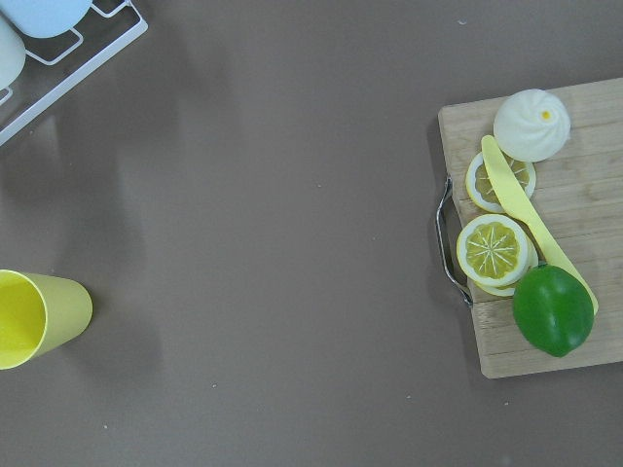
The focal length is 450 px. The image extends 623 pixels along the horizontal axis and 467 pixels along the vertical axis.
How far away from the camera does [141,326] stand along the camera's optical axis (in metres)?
0.421

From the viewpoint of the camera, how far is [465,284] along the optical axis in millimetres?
400

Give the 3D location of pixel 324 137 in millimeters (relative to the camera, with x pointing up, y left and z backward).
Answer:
(92, -12, -421)

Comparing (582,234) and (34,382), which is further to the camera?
(34,382)

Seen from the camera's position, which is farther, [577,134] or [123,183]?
[123,183]

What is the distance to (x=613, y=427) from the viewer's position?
1.261 ft

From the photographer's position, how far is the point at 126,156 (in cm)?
43.4

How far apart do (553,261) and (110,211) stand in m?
0.398

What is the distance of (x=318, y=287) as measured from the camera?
41.1cm

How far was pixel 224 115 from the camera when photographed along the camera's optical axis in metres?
0.430

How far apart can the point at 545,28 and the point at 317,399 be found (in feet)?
1.297

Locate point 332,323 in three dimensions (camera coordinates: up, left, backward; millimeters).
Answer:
(-79, -18, -408)

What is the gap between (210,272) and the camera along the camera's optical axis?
420 mm

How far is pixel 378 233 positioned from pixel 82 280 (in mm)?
281

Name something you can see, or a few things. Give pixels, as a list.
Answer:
- yellow cup [39, 316]

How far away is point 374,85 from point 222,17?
0.161m

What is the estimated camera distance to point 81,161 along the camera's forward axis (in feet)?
1.435

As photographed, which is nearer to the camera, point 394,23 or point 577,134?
point 577,134
